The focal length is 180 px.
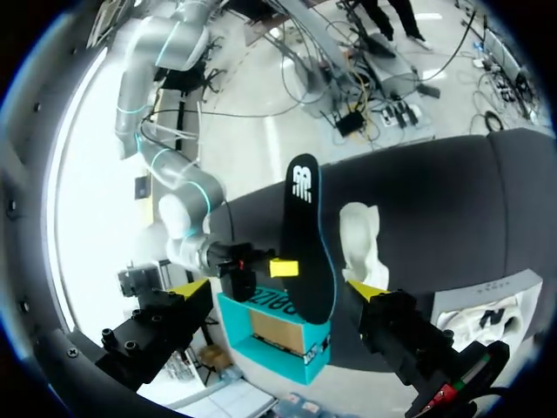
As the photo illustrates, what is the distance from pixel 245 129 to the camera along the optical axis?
6.141 feet

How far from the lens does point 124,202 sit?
2055 mm

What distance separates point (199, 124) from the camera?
2.567 m

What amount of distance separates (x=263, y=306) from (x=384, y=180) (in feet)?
1.645

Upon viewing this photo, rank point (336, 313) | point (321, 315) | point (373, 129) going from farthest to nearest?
point (373, 129), point (336, 313), point (321, 315)

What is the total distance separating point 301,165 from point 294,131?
4.474 ft

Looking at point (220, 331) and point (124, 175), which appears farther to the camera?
point (220, 331)

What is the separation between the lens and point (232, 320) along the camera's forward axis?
681 millimetres

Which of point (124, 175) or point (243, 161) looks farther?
point (124, 175)

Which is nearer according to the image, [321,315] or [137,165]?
[321,315]

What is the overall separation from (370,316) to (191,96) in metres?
4.188

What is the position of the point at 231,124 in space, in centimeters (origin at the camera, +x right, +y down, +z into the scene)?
(-60.4, -112.3, 203.7)

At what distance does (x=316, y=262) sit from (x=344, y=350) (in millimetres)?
497

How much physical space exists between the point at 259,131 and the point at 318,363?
1.889 meters

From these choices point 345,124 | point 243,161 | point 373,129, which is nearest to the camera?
point 373,129

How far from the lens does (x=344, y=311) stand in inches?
19.10

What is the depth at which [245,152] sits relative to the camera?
73.98 inches

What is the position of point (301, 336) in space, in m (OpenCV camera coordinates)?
(0.083, 0.463, 0.582)

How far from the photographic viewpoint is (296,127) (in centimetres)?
145.0

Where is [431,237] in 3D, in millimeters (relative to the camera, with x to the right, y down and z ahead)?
(370, 56, 333)

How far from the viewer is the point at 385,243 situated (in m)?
0.412

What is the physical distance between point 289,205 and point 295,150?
51.79 inches

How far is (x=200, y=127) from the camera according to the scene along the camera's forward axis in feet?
8.358
